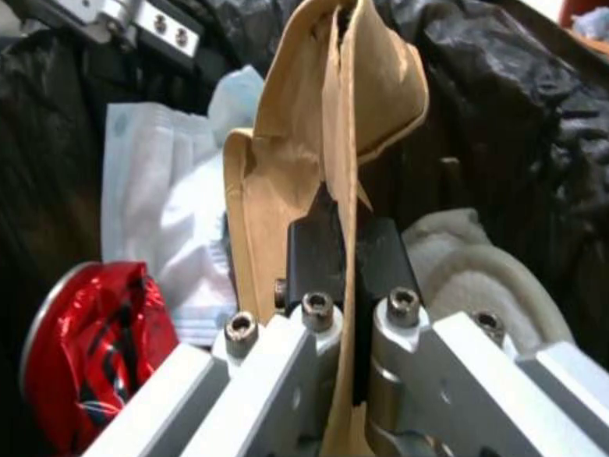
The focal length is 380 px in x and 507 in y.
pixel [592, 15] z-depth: 1.502 m.
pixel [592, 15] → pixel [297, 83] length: 1.880 m.
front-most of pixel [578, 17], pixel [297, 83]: Pixel [297, 83].
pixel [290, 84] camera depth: 0.144 m.
